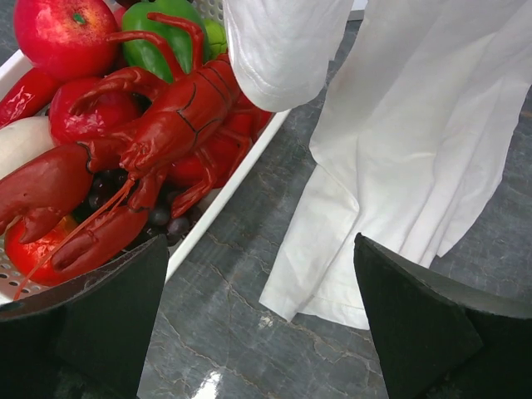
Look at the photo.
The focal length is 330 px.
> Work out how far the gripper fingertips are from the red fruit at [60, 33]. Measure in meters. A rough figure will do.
About 0.24 meters
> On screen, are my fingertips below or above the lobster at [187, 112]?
Below
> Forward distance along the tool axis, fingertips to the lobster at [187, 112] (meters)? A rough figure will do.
About 0.13 meters
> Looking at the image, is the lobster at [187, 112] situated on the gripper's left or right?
Left
